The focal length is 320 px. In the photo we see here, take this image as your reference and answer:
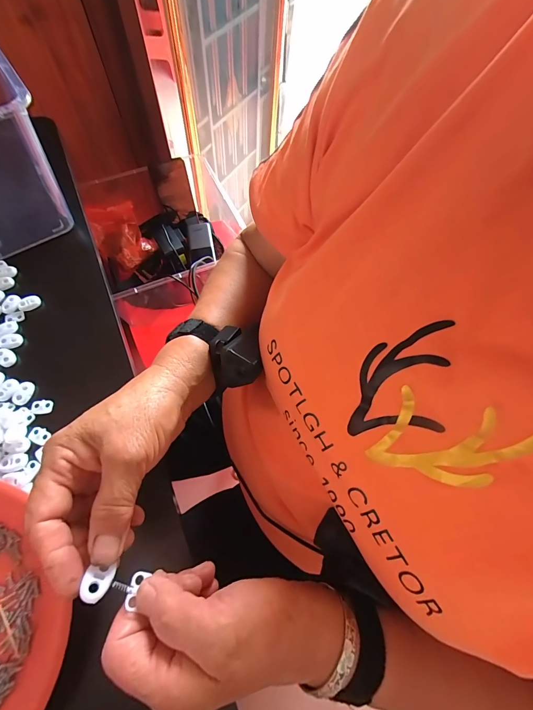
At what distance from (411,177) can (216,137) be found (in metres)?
0.796

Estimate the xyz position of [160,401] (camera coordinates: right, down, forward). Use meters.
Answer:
(-0.073, 0.032, 0.216)

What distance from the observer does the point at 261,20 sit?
2.207 feet

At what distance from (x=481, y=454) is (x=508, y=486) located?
0.015 m

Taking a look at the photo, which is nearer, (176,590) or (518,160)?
(518,160)

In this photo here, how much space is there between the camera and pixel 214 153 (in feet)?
2.591

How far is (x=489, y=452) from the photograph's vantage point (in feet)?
0.489

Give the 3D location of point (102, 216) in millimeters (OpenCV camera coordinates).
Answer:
(-345, -292, 644)

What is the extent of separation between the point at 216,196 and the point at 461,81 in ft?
2.348

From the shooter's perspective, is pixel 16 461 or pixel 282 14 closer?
pixel 16 461

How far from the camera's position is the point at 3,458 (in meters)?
0.275

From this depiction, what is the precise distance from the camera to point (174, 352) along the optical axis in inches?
9.72

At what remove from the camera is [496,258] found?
0.447 feet

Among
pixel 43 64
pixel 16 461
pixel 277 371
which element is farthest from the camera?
pixel 43 64

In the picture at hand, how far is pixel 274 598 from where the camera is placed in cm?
18.3

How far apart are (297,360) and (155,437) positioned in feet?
0.337

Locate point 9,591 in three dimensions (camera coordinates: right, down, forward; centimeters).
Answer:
(-19.6, 17.9, 24.2)

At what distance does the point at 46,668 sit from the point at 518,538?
0.299 m

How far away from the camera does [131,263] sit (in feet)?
2.278

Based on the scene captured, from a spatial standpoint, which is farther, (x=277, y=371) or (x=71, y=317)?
(x=71, y=317)

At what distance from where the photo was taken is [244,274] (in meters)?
0.318

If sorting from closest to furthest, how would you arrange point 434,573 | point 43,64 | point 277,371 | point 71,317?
point 434,573
point 277,371
point 71,317
point 43,64

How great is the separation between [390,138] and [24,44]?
64.4 cm
